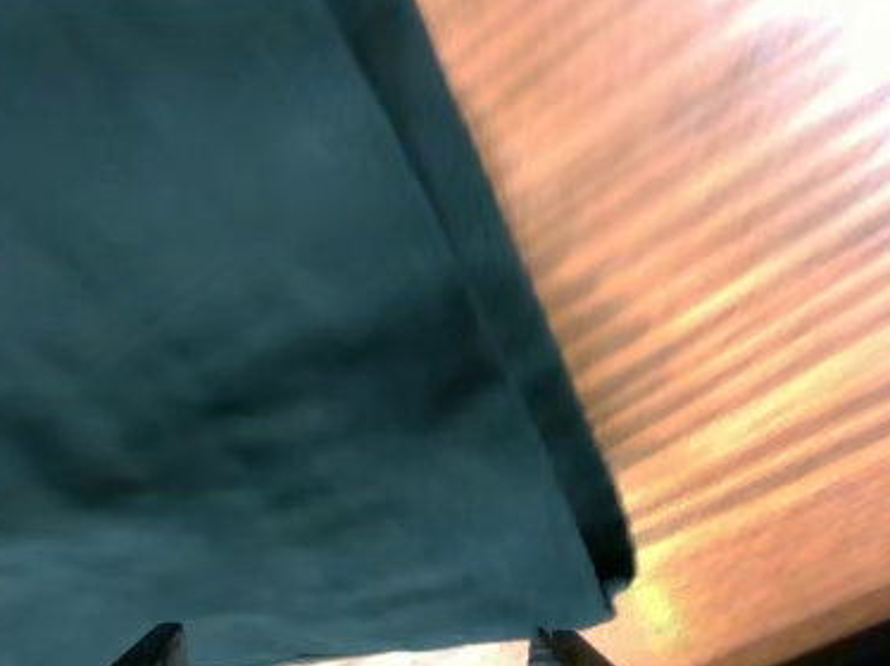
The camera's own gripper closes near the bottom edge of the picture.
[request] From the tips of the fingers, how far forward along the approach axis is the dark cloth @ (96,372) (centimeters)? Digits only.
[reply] 4.6
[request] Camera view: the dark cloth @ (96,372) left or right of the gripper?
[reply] left
